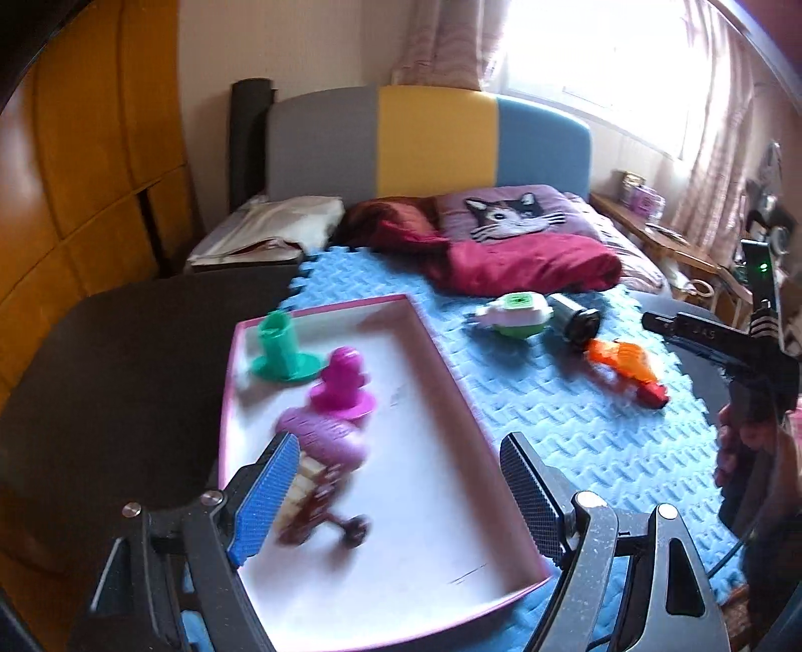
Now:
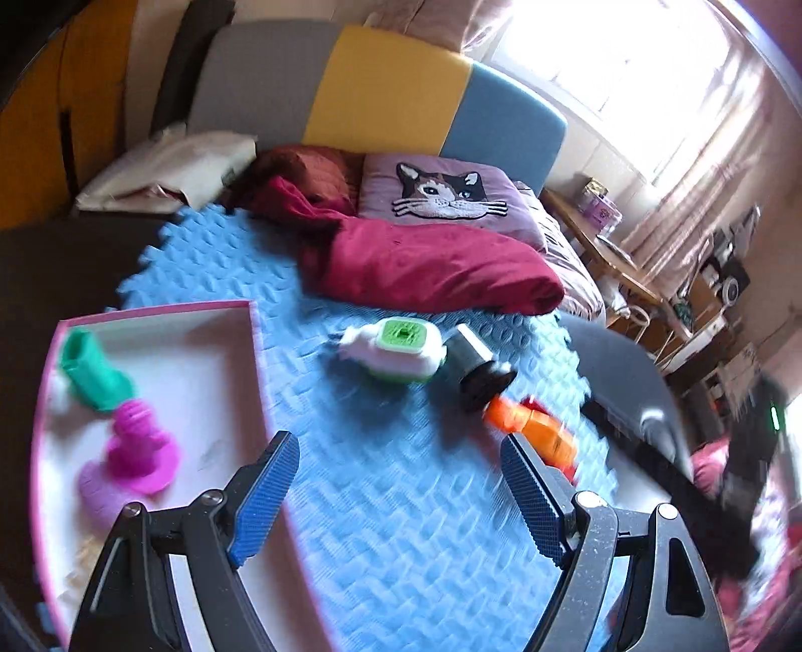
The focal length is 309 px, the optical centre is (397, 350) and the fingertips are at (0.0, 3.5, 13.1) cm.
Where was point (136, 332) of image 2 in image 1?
[317, 326]
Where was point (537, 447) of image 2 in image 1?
[629, 362]
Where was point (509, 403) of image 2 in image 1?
[602, 341]
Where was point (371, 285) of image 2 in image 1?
[485, 280]
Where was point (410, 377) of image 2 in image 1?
[530, 327]
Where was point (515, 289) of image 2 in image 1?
[586, 267]
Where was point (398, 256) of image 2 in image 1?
[498, 259]
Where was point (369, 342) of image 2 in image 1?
[498, 309]
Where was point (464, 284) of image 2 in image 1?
[549, 271]
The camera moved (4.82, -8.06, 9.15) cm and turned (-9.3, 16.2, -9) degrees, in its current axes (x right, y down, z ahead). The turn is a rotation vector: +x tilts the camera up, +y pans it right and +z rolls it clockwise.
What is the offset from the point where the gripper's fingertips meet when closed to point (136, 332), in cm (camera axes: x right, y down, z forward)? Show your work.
Same point in image 1: (317, 326)
Lens distortion: large, but it has little effect on this depth
With the camera's turn undone = (317, 326) rotated by (9.3, -16.2, 9) degrees = (219, 246)
Shift in y = 246 − 332 = -86 px
Pixels from centre = 246 − 350 = -104 px
Depth = (focal length × move down − pixels from centre × move ahead) / shift = (309 × (-8.06) − (-104) × 9.15) / (-86) = (-2490.54 − (-951.6)) / (-86) = -1538.94 / (-86) = 17.9 cm
Right of the camera ≈ -20.7 cm
Down from the camera ≈ -1.4 cm
From the fingertips = (right, down, depth) − fingertips = (-20.7, -1.4, 17.9) − (0.0, 3.5, 13.1) = (-20.7, -4.9, 4.8) cm
Between the fingers? no
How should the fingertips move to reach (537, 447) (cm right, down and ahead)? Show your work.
Same point in image 1: (629, 362)
Lens distortion: large, but it has little effect on this depth
With the camera's turn undone = (629, 362) rotated by (9.3, -16.2, 9) degrees = (514, 338)
Shift in y = 338 − 447 = -109 px
Pixels from centre = 338 − 350 = -12 px
Depth = (focal length × move down − pixels from centre × move ahead) / shift = (309 × (-8.06) − (-12) × 9.15) / (-109) = (-2490.54 − (-109.8)) / (-109) = -2380.74 / (-109) = 21.8 cm
Right of the camera ≈ 11.1 cm
Down from the camera ≈ 7.7 cm
From the fingertips = (right, down, depth) − fingertips = (11.1, 7.7, 21.8) − (0.0, 3.5, 13.1) = (11.1, 4.2, 8.7) cm
Between the fingers? no
